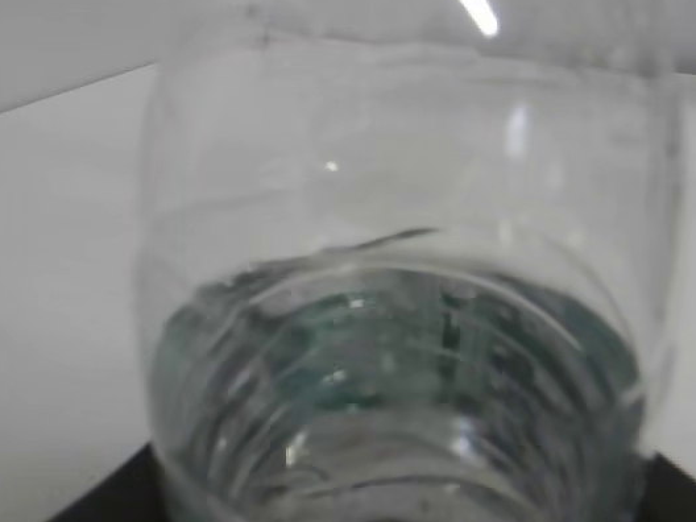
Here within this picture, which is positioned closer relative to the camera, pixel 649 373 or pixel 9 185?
pixel 649 373

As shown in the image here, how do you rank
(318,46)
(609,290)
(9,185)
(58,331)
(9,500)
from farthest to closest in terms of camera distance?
(318,46)
(9,185)
(609,290)
(58,331)
(9,500)

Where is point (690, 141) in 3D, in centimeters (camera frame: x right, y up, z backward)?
(21.8, 7.6, -40.5)

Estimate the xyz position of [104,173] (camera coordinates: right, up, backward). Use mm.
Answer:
(-131, 47, -355)

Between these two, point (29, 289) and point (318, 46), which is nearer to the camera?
point (29, 289)

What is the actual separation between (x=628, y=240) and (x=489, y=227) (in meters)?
0.064

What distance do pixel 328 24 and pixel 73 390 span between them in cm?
31.5

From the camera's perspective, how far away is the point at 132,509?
0.080 metres

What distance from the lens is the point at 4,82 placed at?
17.10 inches

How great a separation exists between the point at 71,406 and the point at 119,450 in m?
0.027

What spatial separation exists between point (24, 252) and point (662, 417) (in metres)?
0.254

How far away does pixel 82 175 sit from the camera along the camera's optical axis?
0.351m

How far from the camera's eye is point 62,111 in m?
0.439

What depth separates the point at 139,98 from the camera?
0.466 metres

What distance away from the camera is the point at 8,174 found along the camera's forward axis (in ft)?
1.155

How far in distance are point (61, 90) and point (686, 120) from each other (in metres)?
0.441

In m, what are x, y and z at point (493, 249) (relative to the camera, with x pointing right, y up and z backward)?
(0.067, 0.005, -0.293)

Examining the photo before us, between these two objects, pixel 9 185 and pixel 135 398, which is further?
pixel 9 185

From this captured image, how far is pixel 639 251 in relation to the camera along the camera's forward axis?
29.3 centimetres

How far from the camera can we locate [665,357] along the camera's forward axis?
0.747ft

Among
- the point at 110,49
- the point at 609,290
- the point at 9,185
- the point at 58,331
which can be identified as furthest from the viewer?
the point at 110,49

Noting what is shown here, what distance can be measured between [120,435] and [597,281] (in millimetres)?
193

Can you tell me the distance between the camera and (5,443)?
19.2 cm
